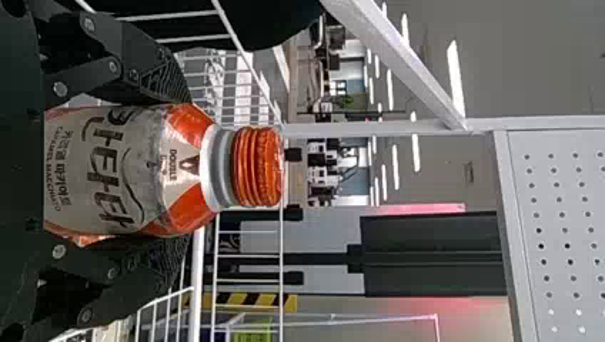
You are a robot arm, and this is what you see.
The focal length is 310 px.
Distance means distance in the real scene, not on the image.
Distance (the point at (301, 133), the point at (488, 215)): 1192 mm.
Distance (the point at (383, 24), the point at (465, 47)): 4201 mm.
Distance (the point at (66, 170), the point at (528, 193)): 400 mm.
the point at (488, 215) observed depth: 1245 mm.
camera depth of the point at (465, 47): 3665 mm.
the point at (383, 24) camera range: 183 mm.
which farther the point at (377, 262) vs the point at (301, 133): The point at (377, 262).
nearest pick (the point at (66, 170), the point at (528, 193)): The point at (66, 170).
